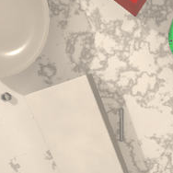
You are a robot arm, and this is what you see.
The distance between the lens and the box at pixel (82, 143) is 0.217 m.
The distance between the lens and the nut at pixel (4, 98) is 0.259 m.
The distance from the spot at pixel (140, 89) to the spot at pixel (172, 169) is 0.116 m.
The 3D distance between the nut at pixel (4, 98) and the spot at pixel (104, 47) comes to 0.136 m.
The z-distance from the camera to the spot at pixel (140, 89) is 0.218 m.
From where the picture was taken, the spot at pixel (110, 14) is about 0.217 m away.
Of the pair the spot at pixel (7, 160) and the spot at pixel (96, 13), the one farther out is the spot at pixel (7, 160).
